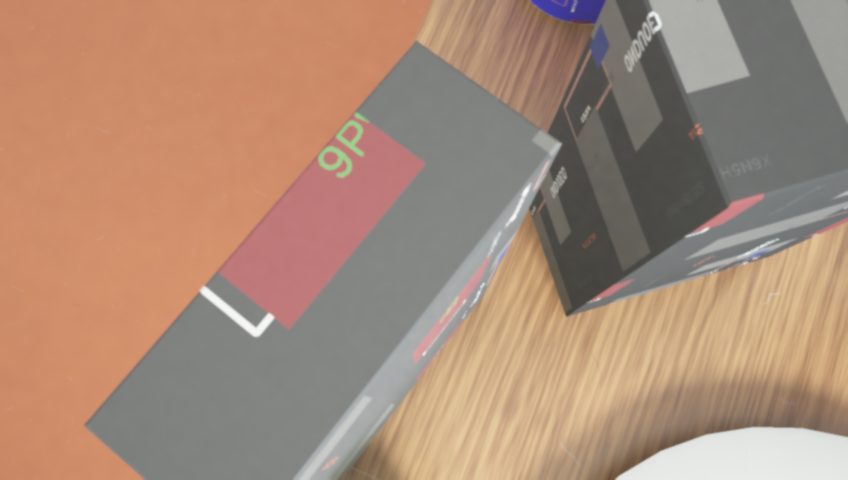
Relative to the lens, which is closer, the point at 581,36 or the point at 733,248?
the point at 733,248

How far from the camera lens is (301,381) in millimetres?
130

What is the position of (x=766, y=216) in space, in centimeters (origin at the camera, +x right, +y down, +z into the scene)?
(8.7, -0.6, 18.2)

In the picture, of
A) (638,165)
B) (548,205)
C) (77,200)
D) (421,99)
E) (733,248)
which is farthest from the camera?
(77,200)

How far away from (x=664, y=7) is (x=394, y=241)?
0.083 metres

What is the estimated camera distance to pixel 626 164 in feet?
0.654

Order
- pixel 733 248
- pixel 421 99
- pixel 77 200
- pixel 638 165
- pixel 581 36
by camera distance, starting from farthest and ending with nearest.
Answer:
pixel 77 200, pixel 581 36, pixel 733 248, pixel 638 165, pixel 421 99

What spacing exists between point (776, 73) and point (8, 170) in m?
1.402

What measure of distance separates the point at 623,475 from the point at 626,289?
0.259 ft

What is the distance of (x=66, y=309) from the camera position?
4.030 ft

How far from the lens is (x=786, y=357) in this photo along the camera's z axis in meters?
0.318

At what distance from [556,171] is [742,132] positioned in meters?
0.118

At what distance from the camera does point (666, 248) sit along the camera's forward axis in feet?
0.617

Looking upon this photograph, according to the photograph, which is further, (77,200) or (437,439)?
(77,200)

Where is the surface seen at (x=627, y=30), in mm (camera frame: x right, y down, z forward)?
(50, -51, 174)

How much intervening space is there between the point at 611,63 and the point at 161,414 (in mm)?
139

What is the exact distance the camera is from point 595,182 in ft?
0.753

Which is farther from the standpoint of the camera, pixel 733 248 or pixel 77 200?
pixel 77 200

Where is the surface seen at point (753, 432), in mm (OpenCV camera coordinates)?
(136, 79, 295)

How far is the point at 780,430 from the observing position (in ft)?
0.967

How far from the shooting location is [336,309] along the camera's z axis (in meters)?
0.133

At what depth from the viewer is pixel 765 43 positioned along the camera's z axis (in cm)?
15.8

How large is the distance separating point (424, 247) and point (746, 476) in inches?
8.95
